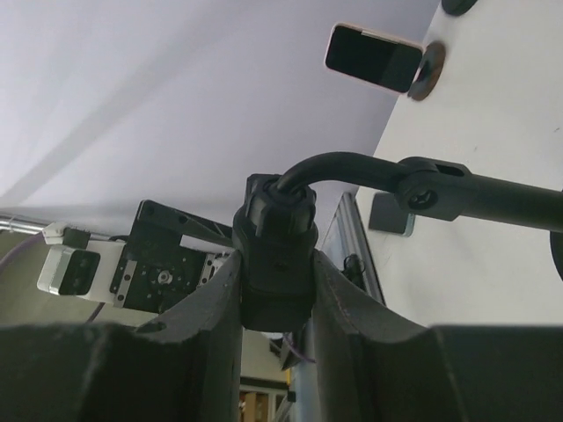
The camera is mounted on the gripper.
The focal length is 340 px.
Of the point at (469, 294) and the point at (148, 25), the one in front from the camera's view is the point at (469, 294).
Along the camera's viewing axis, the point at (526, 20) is 36.4 cm out.
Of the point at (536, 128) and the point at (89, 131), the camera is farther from the point at (89, 131).
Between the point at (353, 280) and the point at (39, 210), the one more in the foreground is the point at (353, 280).
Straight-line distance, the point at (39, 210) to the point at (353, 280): 86.2 cm.
